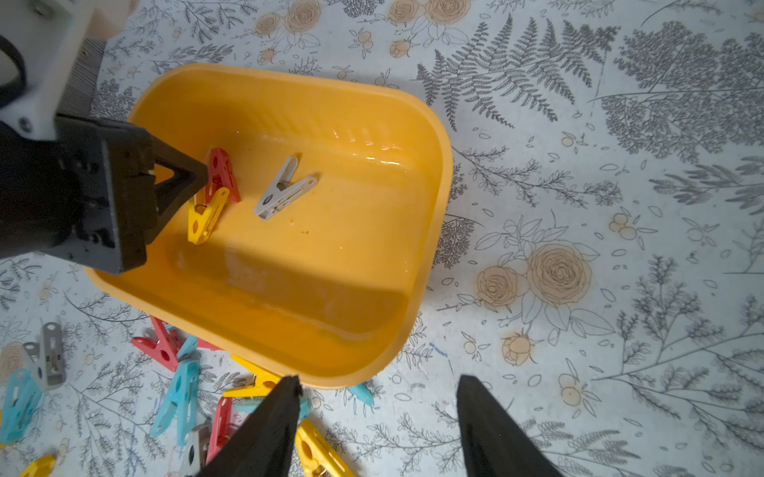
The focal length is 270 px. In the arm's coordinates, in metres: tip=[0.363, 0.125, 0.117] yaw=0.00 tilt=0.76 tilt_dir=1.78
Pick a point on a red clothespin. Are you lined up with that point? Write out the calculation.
Red clothespin: pixel (163, 350)
Where the gripper would land if lowered vertically: (407, 355)
Error right in the image ≈ -0.199 m
Error up in the image ≈ -0.001 m
Image right, in the arm's axes = (cos(yaw), sin(yaw)) = (cos(0.00), sin(0.00)) = (1.000, 0.000)
Image up, in the arm's axes = (-sin(yaw), cos(yaw)) = (0.000, 1.000)
Move = error right × image right + error up × image up = -0.199 × (1.000, 0.000) + (-0.001) × (0.000, 1.000) = (-0.199, -0.001) m
Goal = tip + move = (0.363, 0.125) + (-0.199, -0.001) = (0.164, 0.124) m
Length of the move = √((-0.199)² + (-0.001)²) = 0.199 m
Lined up (within 0.02 m)? 0.199 ≥ 0.02, so no
